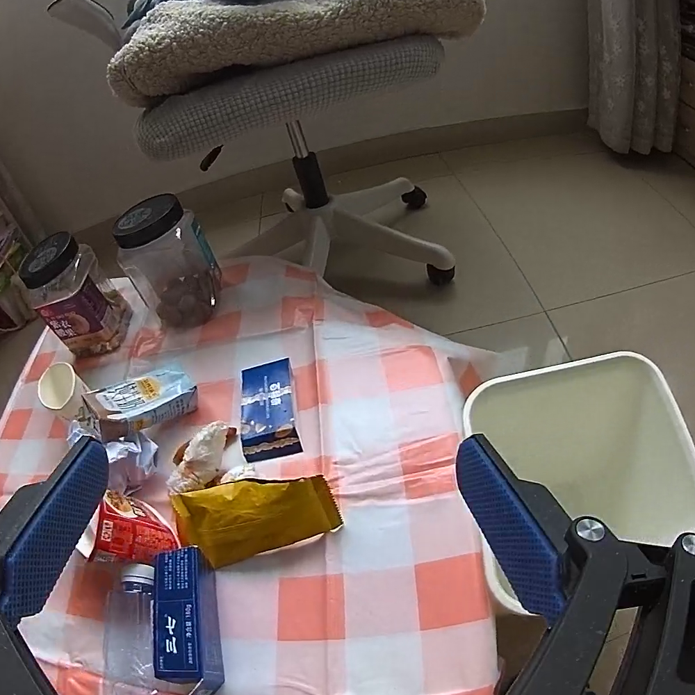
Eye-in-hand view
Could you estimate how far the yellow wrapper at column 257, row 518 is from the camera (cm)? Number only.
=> 31.6
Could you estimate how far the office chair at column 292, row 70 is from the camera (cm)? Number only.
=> 49.0
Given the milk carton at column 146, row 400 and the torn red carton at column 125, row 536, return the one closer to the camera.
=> torn red carton
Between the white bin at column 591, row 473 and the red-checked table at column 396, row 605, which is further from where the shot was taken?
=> white bin
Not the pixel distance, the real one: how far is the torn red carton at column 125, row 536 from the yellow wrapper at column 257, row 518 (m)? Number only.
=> 0.114
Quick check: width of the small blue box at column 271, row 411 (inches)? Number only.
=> 2.2
